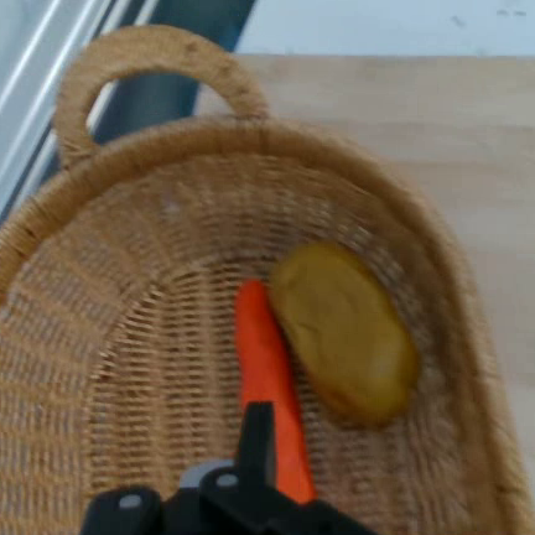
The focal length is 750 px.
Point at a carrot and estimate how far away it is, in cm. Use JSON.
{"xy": [266, 380], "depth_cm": 35.3}
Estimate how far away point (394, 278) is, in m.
0.365
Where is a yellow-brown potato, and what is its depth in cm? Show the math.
Position in the image: (349, 337)
Edge pixels: (302, 246), (390, 418)
Size in pixels = sqrt((390 - 302)**2 + (418 - 246)**2) = 193 px
Physical size ~ 9.0 cm
Distance = focal length * physical size / size in pixels = 750 * 9.0 / 193 = 35.0 cm
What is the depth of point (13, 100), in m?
0.530
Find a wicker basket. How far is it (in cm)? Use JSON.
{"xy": [82, 379], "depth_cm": 41.3}
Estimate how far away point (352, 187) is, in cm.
36.6
